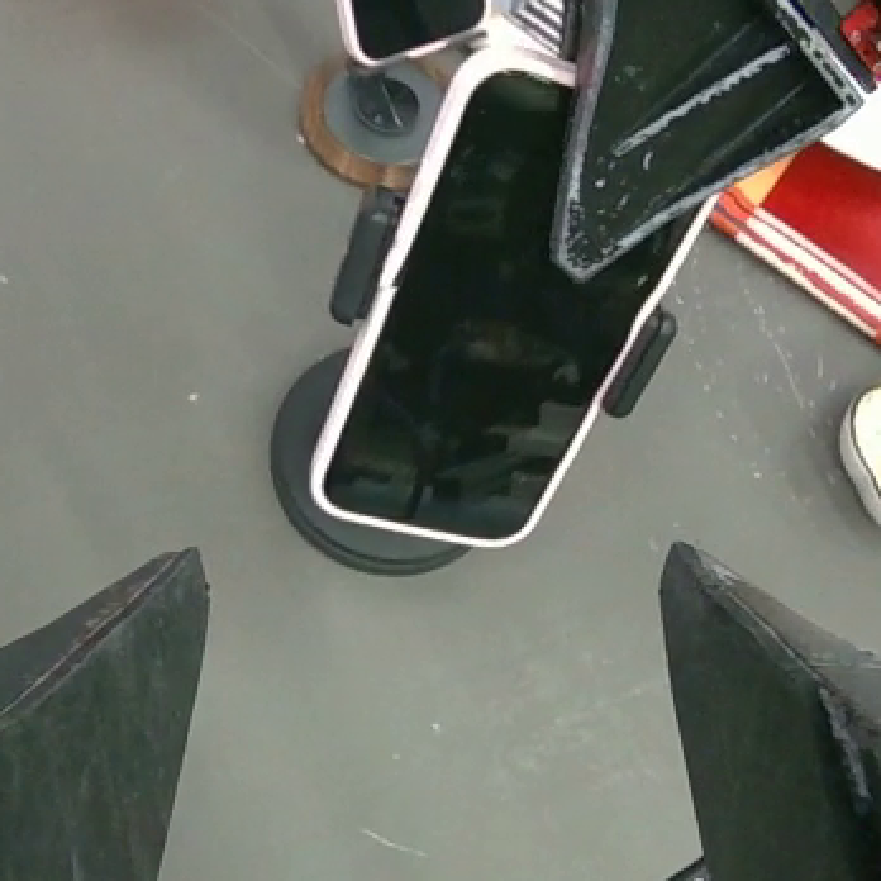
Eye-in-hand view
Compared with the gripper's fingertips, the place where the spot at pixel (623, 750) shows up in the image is lower.
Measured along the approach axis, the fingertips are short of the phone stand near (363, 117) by 39 cm.
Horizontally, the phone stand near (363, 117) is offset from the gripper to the left.
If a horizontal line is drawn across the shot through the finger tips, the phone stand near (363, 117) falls above it.
